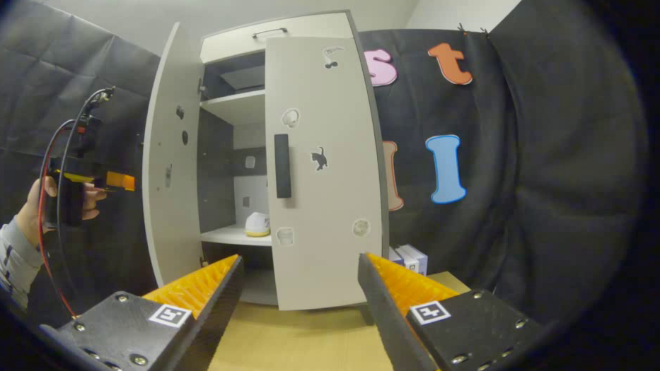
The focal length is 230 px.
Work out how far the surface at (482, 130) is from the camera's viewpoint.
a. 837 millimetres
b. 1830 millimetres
a
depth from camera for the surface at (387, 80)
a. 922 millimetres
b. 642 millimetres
a
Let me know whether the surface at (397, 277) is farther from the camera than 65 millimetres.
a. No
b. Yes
b
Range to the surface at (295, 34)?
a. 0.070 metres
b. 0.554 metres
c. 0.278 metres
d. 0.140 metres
b
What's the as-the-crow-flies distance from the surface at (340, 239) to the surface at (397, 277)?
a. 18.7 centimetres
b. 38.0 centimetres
b
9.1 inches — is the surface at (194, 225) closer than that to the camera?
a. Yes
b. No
b
